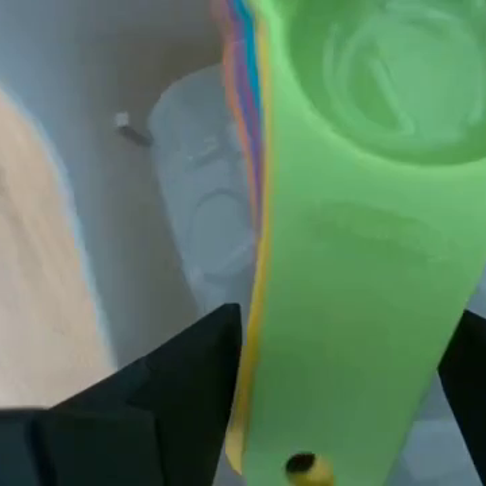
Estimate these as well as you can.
**From this vantage point, how far off is the green measuring cup, in cm? Just the number.**
8

**Before grasping the green measuring cup, should you move the gripper right?**
Yes

**State the up/down offset of the green measuring cup from the gripper's pointing line in the gripper's frame. Give it in cm. Just the number. Positive means up.**
5

